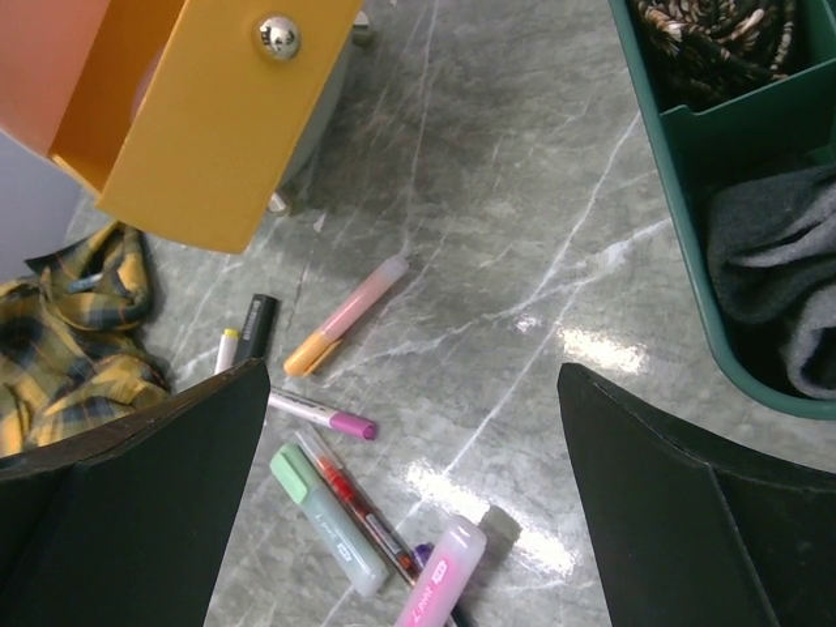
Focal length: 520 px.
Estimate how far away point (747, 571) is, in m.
0.061
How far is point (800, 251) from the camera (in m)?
0.158
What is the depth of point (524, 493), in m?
0.275
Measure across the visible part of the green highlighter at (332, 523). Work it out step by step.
Actual size ≈ 11.6 cm
Edges: (280, 449), (378, 588)
Size in the image = √((378 − 280)² + (588 − 449)²) = 170 px
